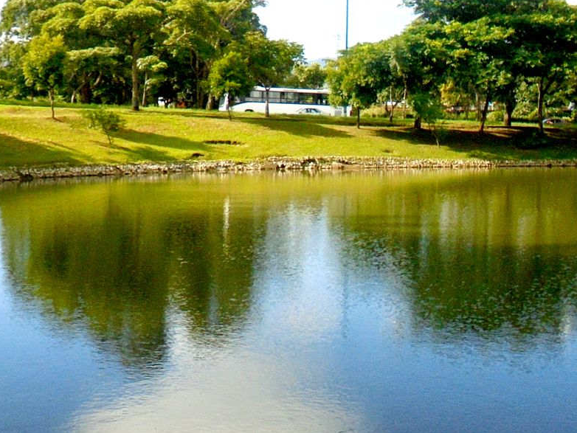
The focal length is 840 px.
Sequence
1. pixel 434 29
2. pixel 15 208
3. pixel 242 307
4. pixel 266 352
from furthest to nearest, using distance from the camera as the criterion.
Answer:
pixel 434 29 → pixel 15 208 → pixel 242 307 → pixel 266 352

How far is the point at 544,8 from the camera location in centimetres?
6146

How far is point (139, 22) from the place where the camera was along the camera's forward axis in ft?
185

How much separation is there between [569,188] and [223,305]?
27482 millimetres

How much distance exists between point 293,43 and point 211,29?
22.2 ft

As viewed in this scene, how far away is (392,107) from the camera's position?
205 ft

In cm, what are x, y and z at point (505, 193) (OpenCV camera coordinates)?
(924, -98, 3661)

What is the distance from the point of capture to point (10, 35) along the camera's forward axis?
73.5 metres

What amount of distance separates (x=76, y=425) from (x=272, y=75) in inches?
2122

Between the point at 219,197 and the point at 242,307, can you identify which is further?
the point at 219,197

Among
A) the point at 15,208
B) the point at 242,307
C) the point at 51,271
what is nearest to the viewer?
the point at 242,307

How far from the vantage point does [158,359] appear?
492 inches

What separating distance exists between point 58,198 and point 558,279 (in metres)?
20.9

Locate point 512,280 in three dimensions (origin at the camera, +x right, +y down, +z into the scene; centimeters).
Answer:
(474, 136, 1826)

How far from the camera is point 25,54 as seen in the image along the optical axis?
5801 centimetres

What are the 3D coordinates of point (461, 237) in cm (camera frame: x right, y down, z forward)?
(484, 60, 2403)

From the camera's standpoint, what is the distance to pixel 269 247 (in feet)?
73.2

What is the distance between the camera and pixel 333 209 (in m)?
30.5

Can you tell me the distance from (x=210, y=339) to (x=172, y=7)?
47.2m

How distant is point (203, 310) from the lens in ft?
50.7

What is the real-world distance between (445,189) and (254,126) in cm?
2090

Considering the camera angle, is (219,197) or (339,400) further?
(219,197)
